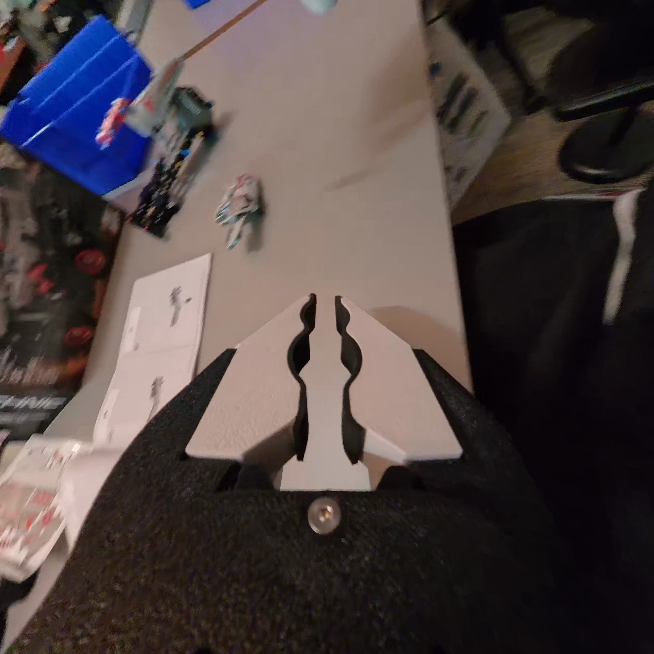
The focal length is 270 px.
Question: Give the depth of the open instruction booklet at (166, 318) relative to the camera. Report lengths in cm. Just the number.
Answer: 29.4

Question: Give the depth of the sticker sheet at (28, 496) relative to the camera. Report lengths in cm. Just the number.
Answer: 28.9

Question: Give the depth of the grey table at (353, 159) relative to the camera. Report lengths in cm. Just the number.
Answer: 24.6

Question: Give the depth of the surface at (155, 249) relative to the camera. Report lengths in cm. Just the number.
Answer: 34.5

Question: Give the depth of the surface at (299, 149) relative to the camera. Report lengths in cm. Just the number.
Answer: 28.1

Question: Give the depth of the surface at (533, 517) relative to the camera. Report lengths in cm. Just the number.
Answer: 5.3

